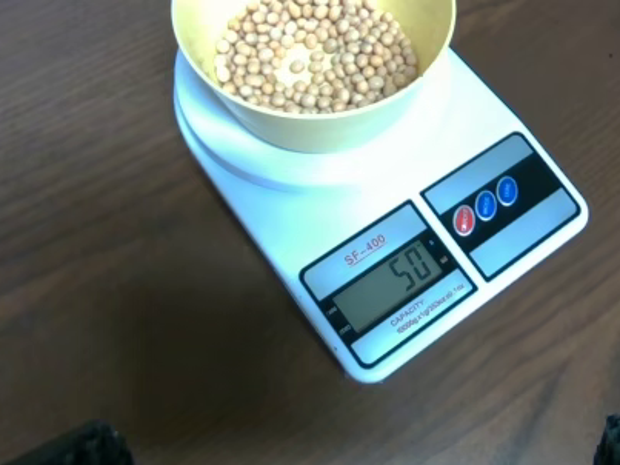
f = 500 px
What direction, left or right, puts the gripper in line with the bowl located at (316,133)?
Confirmed: left.
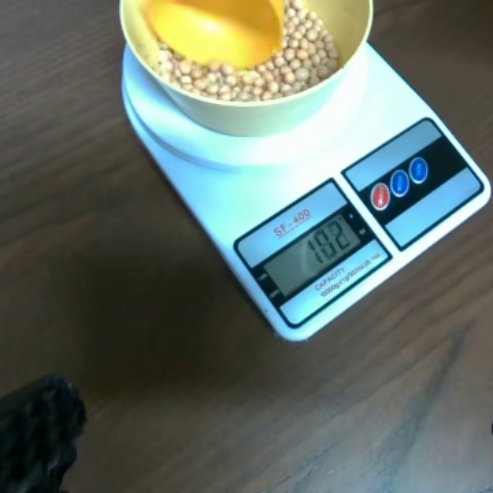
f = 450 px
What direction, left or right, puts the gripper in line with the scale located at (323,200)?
Confirmed: right.
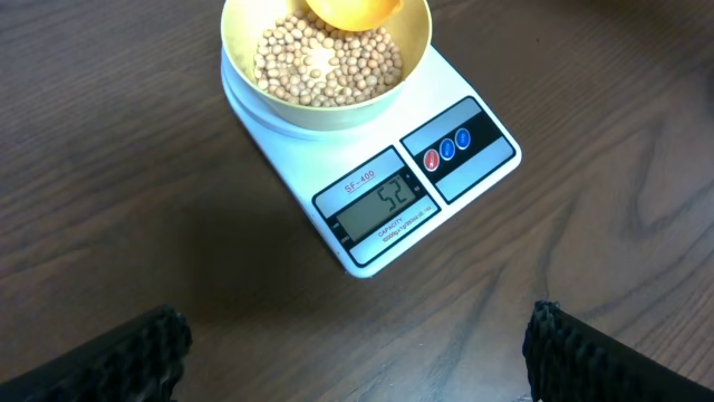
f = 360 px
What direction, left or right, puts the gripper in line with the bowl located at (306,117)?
Confirmed: left.
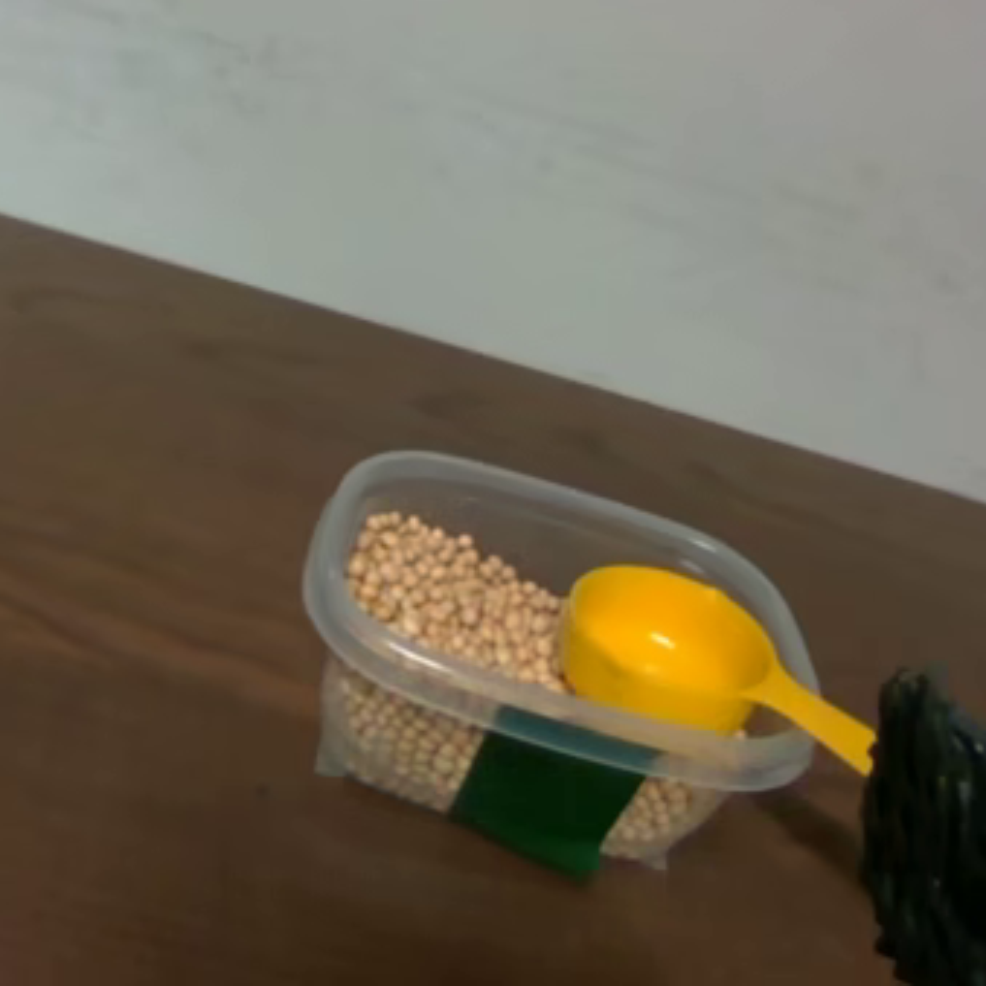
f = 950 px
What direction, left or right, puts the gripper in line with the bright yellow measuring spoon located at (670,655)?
Confirmed: right.
